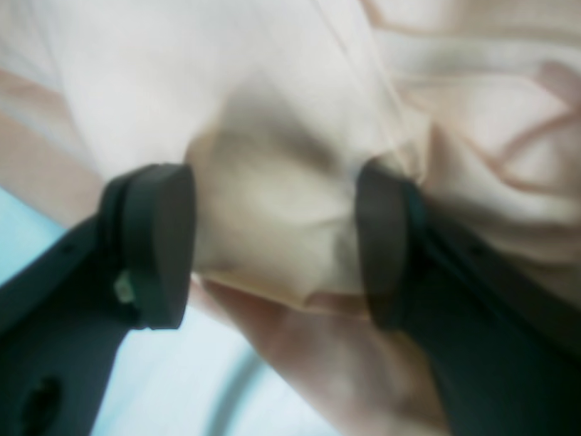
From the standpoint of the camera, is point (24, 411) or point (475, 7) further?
point (475, 7)

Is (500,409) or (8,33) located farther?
(8,33)

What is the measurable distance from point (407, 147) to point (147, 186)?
6.7 centimetres

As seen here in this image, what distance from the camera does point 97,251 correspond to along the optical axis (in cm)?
8.0

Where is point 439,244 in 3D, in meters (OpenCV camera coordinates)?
(0.030, 0.005, 0.081)

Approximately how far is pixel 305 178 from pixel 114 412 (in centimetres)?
15.0

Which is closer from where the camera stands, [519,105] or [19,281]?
[19,281]

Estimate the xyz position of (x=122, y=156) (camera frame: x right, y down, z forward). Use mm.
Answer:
(-59, -22, 135)

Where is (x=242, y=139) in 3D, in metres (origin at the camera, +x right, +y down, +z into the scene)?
(-0.015, -0.024, 0.119)

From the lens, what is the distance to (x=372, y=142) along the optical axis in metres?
0.107

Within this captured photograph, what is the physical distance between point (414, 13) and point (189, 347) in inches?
5.60

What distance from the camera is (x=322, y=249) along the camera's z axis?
0.116m

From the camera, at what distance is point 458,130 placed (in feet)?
0.336

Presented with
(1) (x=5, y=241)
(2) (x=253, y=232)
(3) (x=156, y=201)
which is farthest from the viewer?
(1) (x=5, y=241)

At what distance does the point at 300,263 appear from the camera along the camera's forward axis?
11.7 cm

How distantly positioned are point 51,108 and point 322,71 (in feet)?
0.356

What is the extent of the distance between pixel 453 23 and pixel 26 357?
116mm

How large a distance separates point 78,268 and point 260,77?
0.073m

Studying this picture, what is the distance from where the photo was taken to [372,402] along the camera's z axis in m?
0.118

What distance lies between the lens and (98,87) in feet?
0.435

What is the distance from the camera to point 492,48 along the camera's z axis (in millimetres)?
98

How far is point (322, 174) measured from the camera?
4.47 inches

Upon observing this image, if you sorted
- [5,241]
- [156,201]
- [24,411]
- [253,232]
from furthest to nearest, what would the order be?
[5,241]
[253,232]
[156,201]
[24,411]
